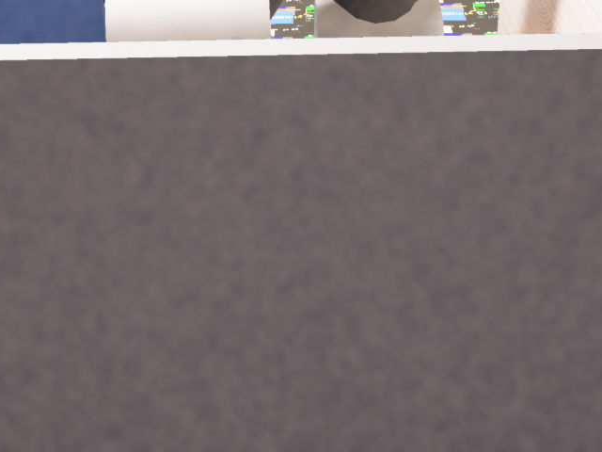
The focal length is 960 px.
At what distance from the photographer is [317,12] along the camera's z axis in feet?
2.898

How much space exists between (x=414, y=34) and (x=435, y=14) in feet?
0.093

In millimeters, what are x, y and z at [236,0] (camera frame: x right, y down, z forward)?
(-45, -158, 677)

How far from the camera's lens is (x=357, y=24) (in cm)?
87.5

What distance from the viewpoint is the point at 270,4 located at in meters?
0.727

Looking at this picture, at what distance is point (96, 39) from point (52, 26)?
0.037 metres

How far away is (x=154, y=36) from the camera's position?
673mm

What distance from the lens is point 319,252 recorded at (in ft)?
1.655

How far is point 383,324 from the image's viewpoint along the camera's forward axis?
1.734ft

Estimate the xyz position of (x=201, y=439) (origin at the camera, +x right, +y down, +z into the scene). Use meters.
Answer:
(-0.059, 0.127, 0.577)

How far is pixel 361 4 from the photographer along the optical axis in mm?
873

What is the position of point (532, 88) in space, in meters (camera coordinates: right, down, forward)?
(0.109, -0.064, 0.453)

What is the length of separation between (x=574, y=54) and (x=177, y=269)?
228mm

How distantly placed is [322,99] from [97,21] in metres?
0.397

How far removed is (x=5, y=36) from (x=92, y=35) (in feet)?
0.242

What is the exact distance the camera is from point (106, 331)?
53.6 centimetres

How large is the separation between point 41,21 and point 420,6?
1.107 ft

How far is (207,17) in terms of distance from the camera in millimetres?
675
